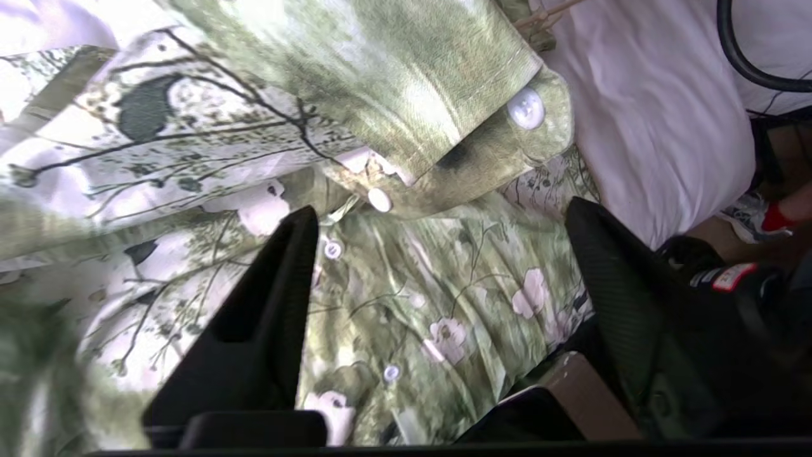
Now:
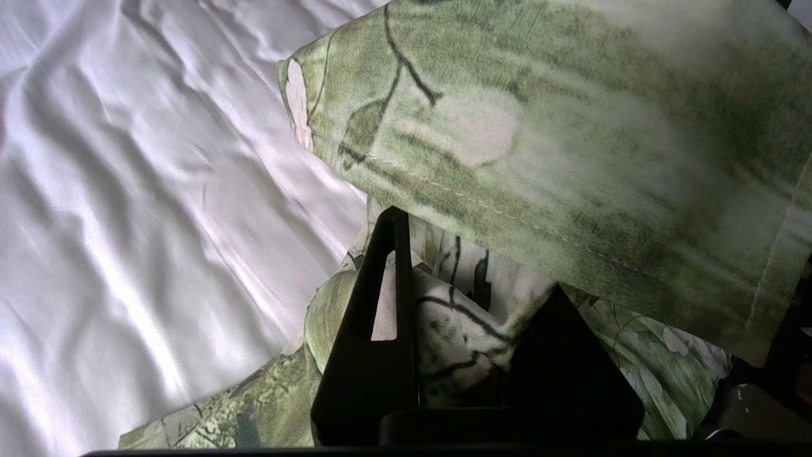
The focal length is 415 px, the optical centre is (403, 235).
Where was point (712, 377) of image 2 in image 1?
[547, 341]
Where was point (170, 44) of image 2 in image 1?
out of view
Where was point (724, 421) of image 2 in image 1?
[542, 378]
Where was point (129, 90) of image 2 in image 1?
out of view
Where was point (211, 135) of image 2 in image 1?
out of view
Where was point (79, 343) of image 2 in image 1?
out of view
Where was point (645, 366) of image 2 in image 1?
[481, 321]
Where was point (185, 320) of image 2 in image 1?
out of view
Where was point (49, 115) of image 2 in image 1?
out of view
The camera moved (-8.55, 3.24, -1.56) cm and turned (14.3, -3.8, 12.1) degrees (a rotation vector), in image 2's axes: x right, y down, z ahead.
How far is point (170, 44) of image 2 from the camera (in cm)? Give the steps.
Match in image 1: out of view, so can't triangulate
Depth by eye ≈ 33.4 cm
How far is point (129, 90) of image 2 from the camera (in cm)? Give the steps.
Match in image 1: out of view, so can't triangulate
Depth by eye ≈ 31.5 cm
